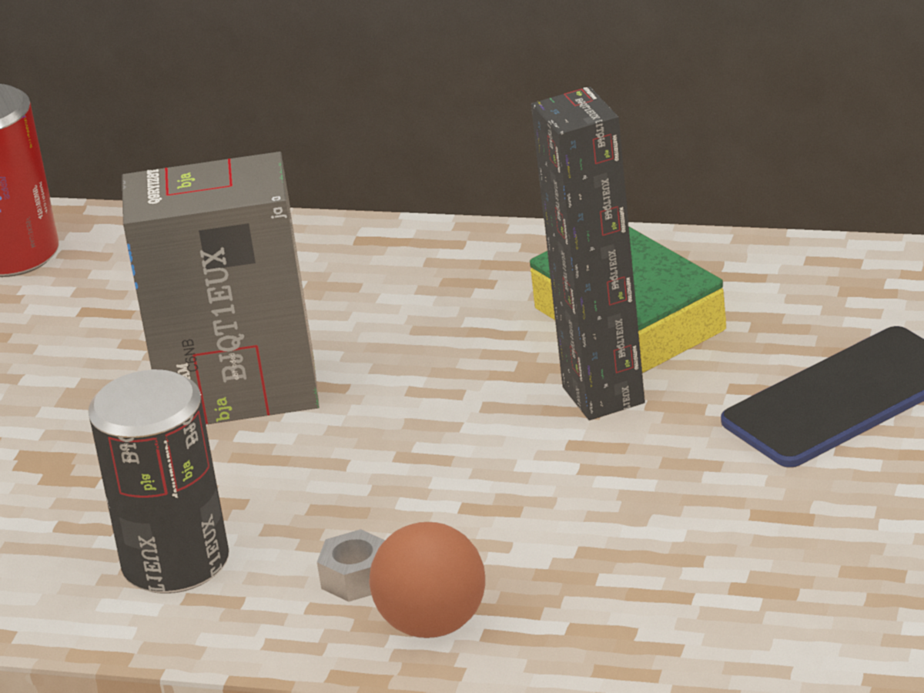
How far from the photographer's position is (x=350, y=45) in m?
2.386

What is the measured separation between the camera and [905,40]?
89.18 inches

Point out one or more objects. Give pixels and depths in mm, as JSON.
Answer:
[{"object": "nut", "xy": [348, 564], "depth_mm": 1870}, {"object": "can", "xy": [159, 480], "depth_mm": 1850}]

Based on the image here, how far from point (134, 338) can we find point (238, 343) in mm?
150

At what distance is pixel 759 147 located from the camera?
2.345 metres

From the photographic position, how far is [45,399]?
6.858ft

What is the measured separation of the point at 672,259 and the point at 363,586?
34.5cm

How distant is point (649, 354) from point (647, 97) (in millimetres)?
365

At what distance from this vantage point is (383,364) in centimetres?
208.1

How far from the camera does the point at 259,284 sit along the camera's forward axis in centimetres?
199.1

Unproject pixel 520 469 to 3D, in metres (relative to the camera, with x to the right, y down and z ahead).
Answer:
(0.036, 0.076, 1.967)

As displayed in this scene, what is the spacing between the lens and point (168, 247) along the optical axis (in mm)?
1970

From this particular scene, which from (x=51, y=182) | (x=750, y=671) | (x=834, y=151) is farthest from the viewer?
(x=51, y=182)

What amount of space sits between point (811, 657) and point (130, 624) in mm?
402

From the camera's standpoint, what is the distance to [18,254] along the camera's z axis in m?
2.212

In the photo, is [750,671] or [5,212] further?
[5,212]

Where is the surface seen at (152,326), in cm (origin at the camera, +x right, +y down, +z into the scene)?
(-19.4, -1.3, 200.0)
